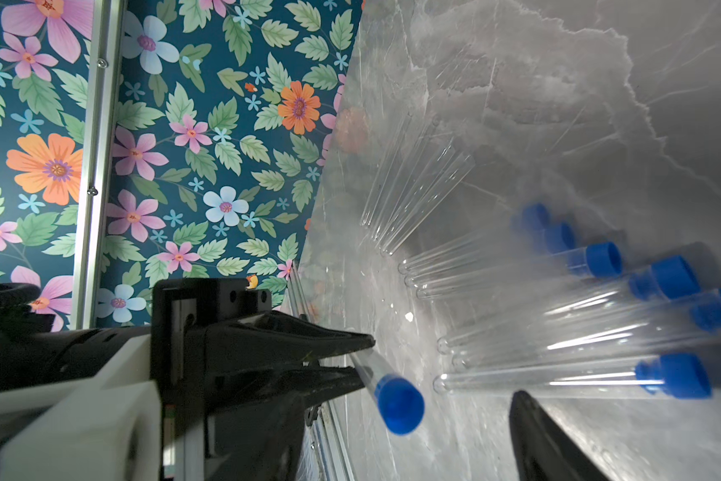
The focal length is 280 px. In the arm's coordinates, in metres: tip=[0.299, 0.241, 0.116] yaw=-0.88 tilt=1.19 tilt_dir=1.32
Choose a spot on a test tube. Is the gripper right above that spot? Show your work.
Test tube: pixel (650, 376)
Where the gripper would land: (565, 395)
Error right in the picture ≈ 0.042 m
Error up in the picture ≈ 0.009 m
Picture right, in the arm's axes = (cos(yaw), sin(yaw)) = (cos(-0.88), sin(-0.88)) = (0.637, -0.771)
Picture up, in the arm's axes = (-sin(yaw), cos(yaw)) = (0.771, 0.637)
Move = error right · picture right + error up · picture up = 0.042 · (0.637, -0.771) + 0.009 · (0.771, 0.637) = (0.034, -0.027) m
Goal = tip + move = (0.299, 0.241) + (0.034, -0.027) = (0.333, 0.214) m
Length of the move = √(0.034² + (-0.027)²) = 0.043 m
Lined up (within 0.02 m)? 0.043 ≥ 0.02, so no
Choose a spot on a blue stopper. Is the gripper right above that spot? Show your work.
Blue stopper: pixel (678, 369)
Where the gripper would land: (565, 395)
Error right in the picture ≈ 0.052 m
Error up in the picture ≈ 0.011 m
Picture right, in the arm's axes = (cos(yaw), sin(yaw)) = (cos(-0.88), sin(-0.88)) = (0.637, -0.771)
Picture up, in the arm's axes = (-sin(yaw), cos(yaw)) = (0.771, 0.637)
Move = error right · picture right + error up · picture up = 0.052 · (0.637, -0.771) + 0.011 · (0.771, 0.637) = (0.042, -0.033) m
Goal = tip + move = (0.299, 0.241) + (0.042, -0.033) = (0.341, 0.208) m
Length of the move = √(0.042² + (-0.033)²) = 0.053 m
Lined up (within 0.02 m)? 0.053 ≥ 0.02, so no
